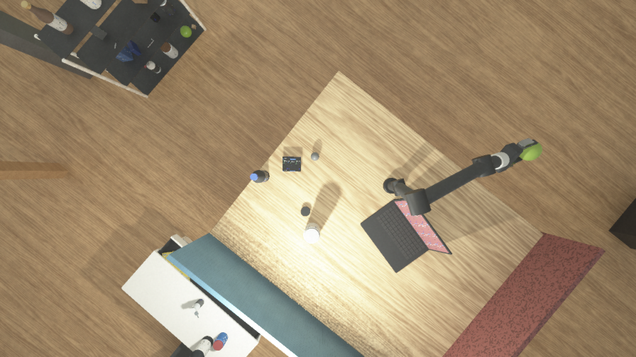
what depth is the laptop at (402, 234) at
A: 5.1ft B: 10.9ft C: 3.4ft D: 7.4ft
A
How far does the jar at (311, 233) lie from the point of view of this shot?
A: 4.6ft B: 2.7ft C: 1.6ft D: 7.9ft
A
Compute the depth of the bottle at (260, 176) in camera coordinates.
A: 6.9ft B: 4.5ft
B
